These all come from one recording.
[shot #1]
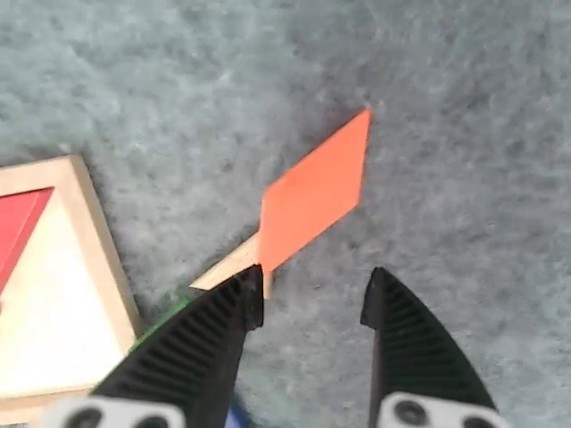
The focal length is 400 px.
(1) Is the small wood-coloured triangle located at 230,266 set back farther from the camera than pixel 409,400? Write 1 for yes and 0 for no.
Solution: 1
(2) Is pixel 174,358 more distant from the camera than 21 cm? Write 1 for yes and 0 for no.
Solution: 0
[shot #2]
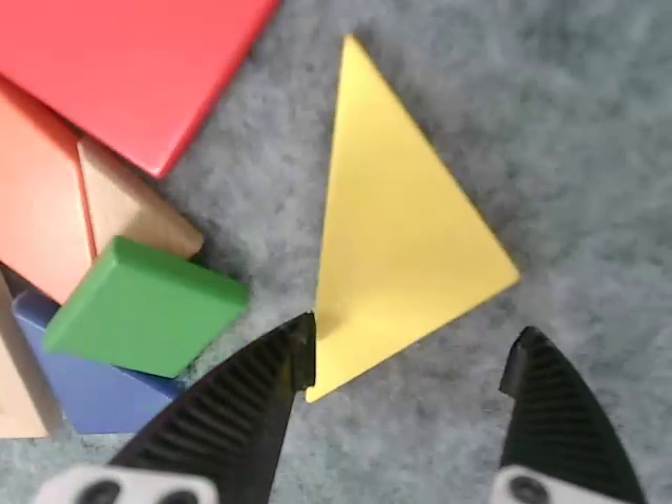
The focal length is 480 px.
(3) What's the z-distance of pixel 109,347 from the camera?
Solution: About 12.6 cm from the camera.
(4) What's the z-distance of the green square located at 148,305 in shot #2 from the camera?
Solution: I'd say 11.9 cm.
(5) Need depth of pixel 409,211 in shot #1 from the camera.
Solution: Its depth is about 16.2 cm.
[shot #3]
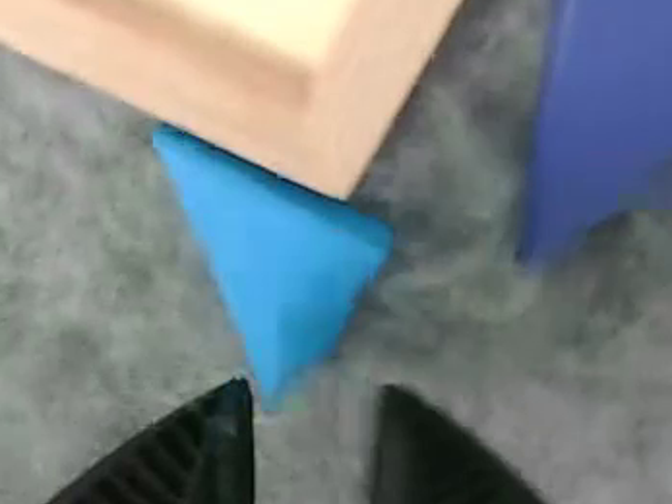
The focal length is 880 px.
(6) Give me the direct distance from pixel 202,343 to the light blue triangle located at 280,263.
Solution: roughly 2.8 cm
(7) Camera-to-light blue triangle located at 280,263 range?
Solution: Roughly 12.4 cm.
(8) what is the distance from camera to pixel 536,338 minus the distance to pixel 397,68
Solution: It's 2.8 cm deeper.
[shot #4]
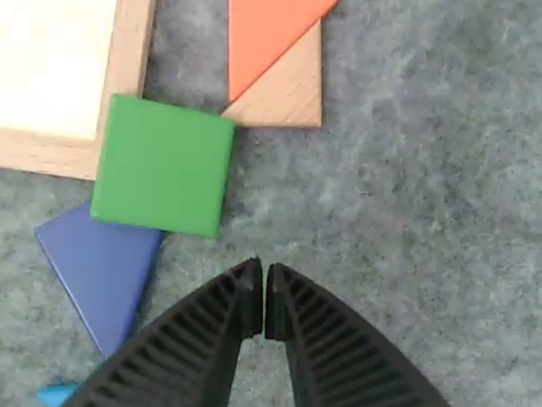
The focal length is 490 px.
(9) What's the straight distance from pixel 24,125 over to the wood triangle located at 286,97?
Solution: Around 8.0 cm, point to point.
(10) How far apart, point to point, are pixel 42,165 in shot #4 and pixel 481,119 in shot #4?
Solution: It comes to 14.4 cm.
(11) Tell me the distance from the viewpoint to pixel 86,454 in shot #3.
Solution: Looks like 16.0 cm.
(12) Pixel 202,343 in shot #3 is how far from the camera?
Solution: Close to 14.4 cm.
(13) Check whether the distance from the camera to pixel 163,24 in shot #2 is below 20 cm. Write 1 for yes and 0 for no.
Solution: 1
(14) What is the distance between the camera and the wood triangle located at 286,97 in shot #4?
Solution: About 15.8 cm.
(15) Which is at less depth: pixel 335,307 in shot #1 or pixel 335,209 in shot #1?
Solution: Pixel 335,209 in shot #1 is nearer.
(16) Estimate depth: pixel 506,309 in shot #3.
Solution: The depth is 13.5 cm.
